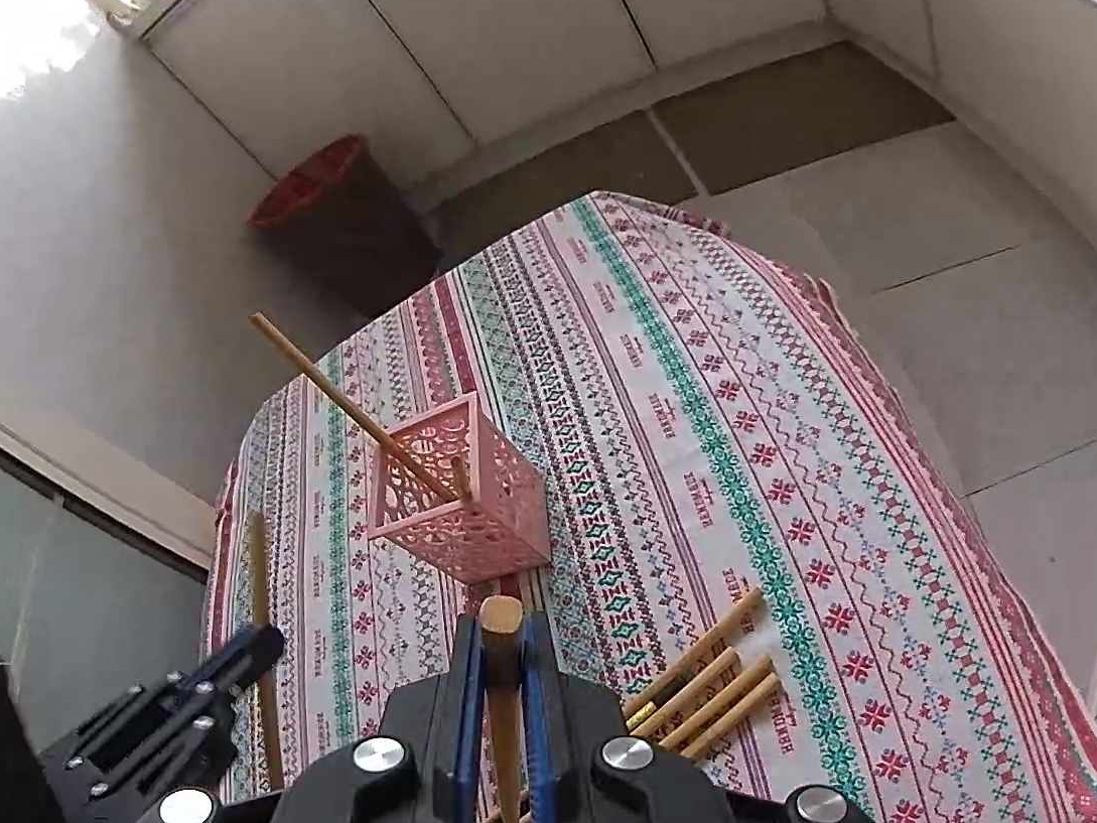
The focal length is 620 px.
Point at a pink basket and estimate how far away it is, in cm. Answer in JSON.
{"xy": [489, 537], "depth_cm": 36.6}
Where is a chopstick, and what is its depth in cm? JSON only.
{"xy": [382, 437], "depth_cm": 38.2}
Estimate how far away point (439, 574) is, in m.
0.444
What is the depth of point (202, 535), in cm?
62.6
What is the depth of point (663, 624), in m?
0.343
